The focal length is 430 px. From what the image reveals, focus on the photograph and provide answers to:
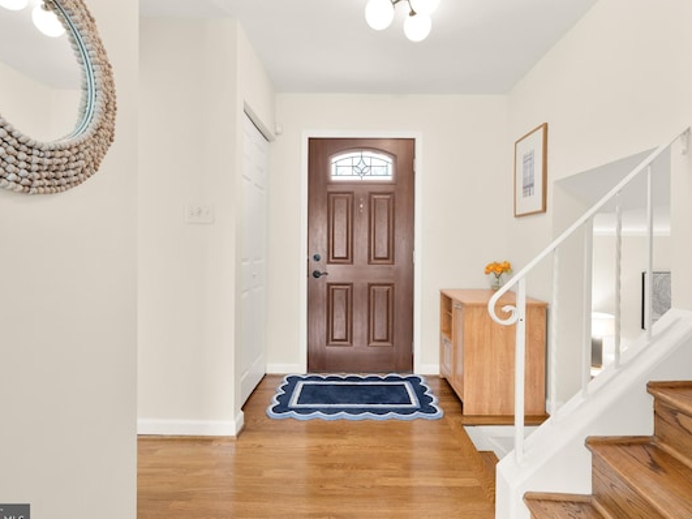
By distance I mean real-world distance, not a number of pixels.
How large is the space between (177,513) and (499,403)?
6.31 feet

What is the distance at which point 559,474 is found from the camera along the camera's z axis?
154 centimetres

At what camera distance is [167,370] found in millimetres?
2545

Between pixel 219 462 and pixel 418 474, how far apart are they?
996 mm

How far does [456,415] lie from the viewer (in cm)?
277

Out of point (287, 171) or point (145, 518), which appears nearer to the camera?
point (145, 518)

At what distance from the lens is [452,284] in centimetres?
365

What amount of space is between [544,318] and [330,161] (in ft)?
6.88

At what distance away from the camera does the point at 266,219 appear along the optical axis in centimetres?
361

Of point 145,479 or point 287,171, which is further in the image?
point 287,171

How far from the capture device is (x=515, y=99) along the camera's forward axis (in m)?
3.42

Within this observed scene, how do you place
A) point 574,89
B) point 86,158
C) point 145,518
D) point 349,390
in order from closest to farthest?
1. point 86,158
2. point 145,518
3. point 574,89
4. point 349,390

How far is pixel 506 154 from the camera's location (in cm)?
361

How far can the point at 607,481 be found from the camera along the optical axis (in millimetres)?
1413

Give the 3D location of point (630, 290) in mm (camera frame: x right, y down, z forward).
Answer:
(2726, 293, 4074)

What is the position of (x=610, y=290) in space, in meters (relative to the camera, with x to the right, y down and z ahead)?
(2.62, 0.30, 4.21)

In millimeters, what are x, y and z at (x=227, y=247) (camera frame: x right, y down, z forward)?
(-685, -73, 2518)

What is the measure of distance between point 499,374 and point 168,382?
2.03 metres

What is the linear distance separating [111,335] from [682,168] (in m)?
2.08

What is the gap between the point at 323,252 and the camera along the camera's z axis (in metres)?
3.71

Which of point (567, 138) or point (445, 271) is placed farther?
point (445, 271)

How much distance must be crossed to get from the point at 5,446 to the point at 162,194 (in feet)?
6.07

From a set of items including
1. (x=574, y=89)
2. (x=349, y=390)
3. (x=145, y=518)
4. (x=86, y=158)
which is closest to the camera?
(x=86, y=158)
